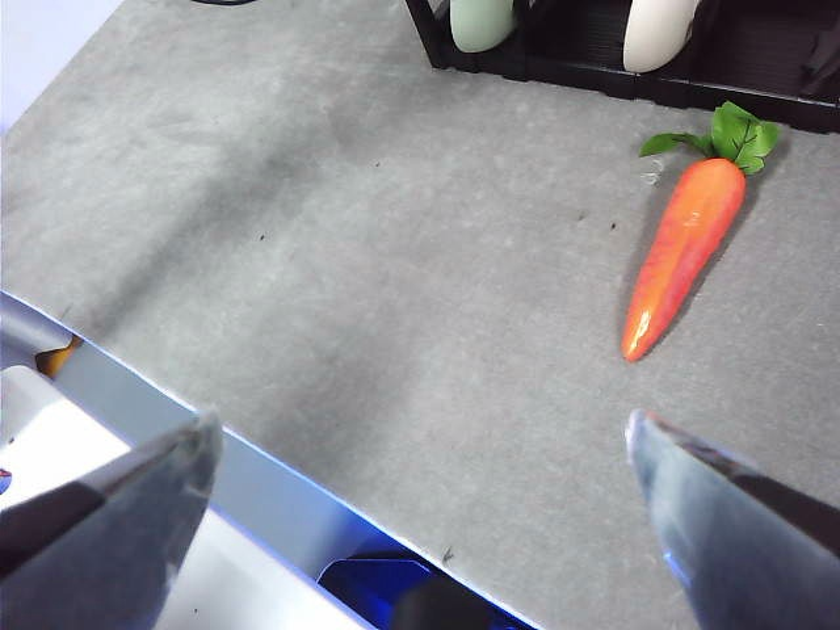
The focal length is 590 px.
Query: The carrot — how far ahead of the fingertips along the approach axis? Measure in centimetres. No need to be exact. Say it as you would aloud.
Result: Twenty-five centimetres.
Query: How far left/right must the TCP travel to sit in line with the carrot? Measure in centimetres. No need to be exact. Say it as you would aloud.
Result: Right: seventeen centimetres.
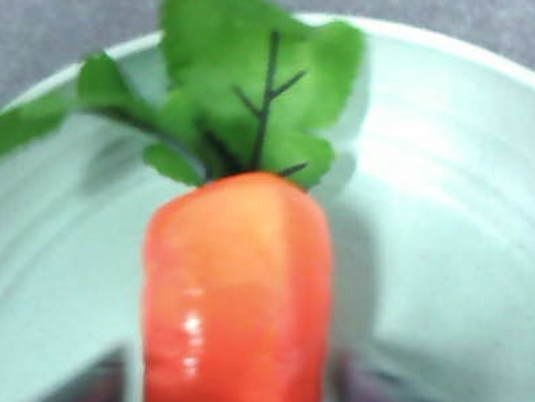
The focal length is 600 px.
Query: The green plate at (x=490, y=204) — how far ahead of the fingertips along the approach axis? Measure in centimetres. No need to be exact. Say it as you would aloud.
Result: Two centimetres.
Query: How far left/right must the TCP travel to sit in line with the green plate? Measure in centimetres. No need to be exact. Say it as you would aloud.
Result: Right: six centimetres.
